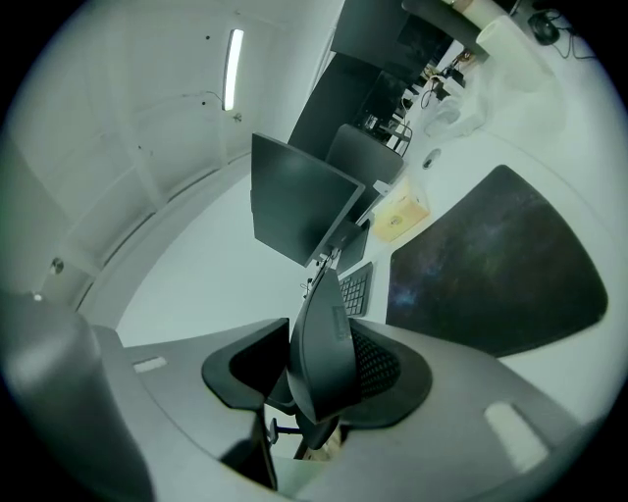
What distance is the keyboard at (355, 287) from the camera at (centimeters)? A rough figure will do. 36 cm.
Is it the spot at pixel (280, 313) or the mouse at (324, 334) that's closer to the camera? The mouse at (324, 334).
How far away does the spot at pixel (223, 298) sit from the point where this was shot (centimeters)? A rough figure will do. 148 cm.
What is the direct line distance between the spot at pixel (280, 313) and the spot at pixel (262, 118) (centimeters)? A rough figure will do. 387 cm.
